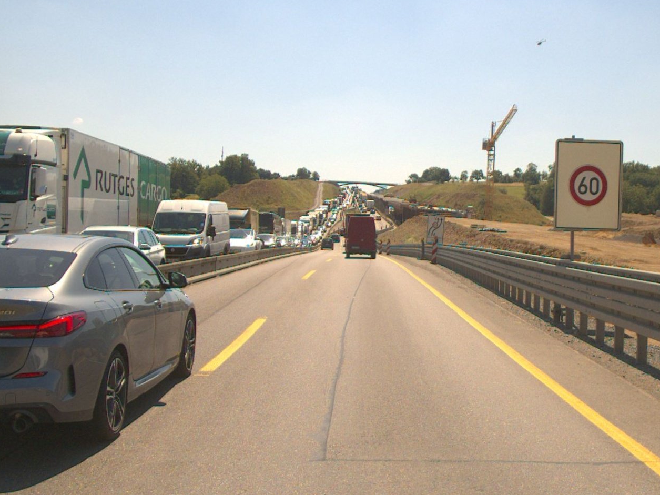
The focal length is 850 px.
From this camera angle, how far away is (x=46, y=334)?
4.94 metres

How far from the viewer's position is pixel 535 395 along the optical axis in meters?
8.08

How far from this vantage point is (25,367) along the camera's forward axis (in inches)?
185

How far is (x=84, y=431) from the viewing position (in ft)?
18.2

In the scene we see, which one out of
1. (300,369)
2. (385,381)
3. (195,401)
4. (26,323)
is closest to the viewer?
(26,323)

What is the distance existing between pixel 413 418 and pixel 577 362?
4.15 meters

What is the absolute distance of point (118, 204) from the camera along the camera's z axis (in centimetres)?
2944

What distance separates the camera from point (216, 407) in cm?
743

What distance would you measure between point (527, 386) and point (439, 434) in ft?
7.48

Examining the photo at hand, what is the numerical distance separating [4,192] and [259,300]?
7.77 metres

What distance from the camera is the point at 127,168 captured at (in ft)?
99.9

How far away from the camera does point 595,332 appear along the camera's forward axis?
1393 cm

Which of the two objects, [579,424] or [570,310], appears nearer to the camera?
[579,424]

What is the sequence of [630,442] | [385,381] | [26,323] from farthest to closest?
[385,381], [630,442], [26,323]

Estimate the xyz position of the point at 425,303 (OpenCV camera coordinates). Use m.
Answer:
(2.09, 1.16, 18.48)

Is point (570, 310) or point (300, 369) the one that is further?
point (570, 310)

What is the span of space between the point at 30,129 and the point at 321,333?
14.7m

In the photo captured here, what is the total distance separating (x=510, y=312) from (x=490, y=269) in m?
8.23

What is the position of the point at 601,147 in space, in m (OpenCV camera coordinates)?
(5.04, -1.76, 15.50)

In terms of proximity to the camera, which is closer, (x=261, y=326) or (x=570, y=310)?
(x=261, y=326)

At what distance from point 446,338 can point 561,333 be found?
230cm

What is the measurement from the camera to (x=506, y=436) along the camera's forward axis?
6.47 m

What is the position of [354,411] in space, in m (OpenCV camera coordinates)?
(0.21, 1.34, 7.36)
